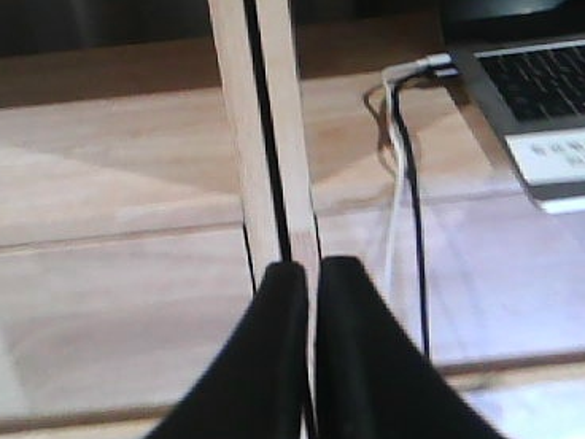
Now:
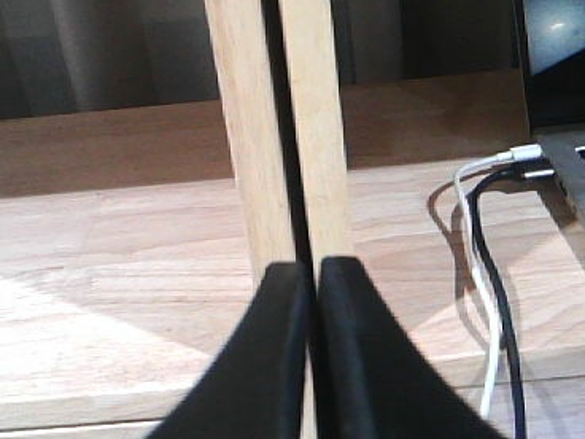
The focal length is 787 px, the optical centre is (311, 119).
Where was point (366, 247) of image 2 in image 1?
[315, 124]
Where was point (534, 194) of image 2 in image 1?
[442, 88]
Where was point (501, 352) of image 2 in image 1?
[405, 179]
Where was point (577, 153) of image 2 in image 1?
[476, 58]
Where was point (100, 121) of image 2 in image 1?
[105, 57]
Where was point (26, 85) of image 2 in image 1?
[39, 32]
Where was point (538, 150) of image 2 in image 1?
[447, 57]
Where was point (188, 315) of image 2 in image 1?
[182, 166]
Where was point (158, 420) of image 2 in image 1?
[162, 231]
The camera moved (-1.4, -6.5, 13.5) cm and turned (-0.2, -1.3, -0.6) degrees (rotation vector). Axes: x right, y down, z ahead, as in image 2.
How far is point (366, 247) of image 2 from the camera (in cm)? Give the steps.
In image 1: (315, 124)
Lens distortion: small
With the camera's turn undone = (315, 124) rotated by (0.2, 1.3, 0.6) degrees = (333, 121)
Disparity in y = 121 - 247 = -126 px
Pixels from centre = 121 - 119 = 2 px
Depth = (focal length * move down - pixels from centre * move ahead) / disparity = (787 * (-6.5) - 2 * 13.5) / (-126) = (-5115.5 - 27) / (-126) = -5142.5 / (-126) = 40.8 cm
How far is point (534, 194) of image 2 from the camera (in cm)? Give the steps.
In image 1: (442, 88)
Lens distortion: small
With the camera's turn undone = (442, 88) rotated by (0.2, 1.3, 0.6) degrees = (461, 87)
Disparity in y = 87 - 194 = -107 px
Pixels from centre = 87 - 119 = -32 px
Depth = (focal length * move down - pixels from centre * move ahead) / disparity = (787 * (-6.5) - (-32) * 13.5) / (-107) = (-5115.5 - (-432)) / (-107) = -4683.5 / (-107) = 43.8 cm
